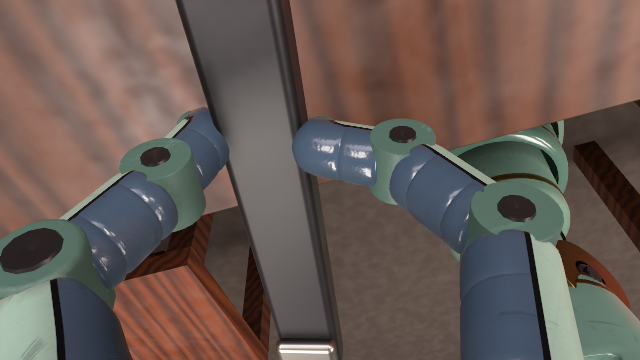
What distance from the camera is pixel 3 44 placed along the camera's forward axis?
0.361 metres

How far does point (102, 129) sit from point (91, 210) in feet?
1.253

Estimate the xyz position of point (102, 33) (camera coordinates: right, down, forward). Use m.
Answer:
(-0.163, -0.110, 0.358)

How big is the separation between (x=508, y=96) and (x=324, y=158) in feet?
1.205

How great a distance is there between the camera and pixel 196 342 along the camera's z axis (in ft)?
3.743

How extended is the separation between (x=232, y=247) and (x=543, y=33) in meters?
1.393

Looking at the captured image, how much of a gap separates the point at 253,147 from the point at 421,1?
305mm

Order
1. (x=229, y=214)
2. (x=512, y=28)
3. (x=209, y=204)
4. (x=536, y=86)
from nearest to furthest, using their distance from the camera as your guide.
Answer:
(x=512, y=28) → (x=536, y=86) → (x=209, y=204) → (x=229, y=214)

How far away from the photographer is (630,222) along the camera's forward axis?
45.92 inches

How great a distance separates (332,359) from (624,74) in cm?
39.1

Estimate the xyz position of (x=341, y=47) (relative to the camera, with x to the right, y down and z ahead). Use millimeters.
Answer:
(17, -103, 371)

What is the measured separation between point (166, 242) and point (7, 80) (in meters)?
1.290

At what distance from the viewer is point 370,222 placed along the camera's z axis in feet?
5.183

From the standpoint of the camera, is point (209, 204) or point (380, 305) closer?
point (209, 204)

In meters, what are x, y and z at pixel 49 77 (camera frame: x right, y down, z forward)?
(-0.215, -0.081, 0.379)

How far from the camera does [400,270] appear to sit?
5.716 feet

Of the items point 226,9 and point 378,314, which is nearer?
point 226,9

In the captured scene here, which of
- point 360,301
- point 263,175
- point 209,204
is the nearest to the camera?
point 263,175

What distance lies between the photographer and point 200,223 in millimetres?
1073

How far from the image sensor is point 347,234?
5.290 feet

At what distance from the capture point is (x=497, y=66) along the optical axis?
0.386m

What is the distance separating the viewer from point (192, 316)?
1074 mm

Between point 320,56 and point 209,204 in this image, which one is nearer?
point 320,56
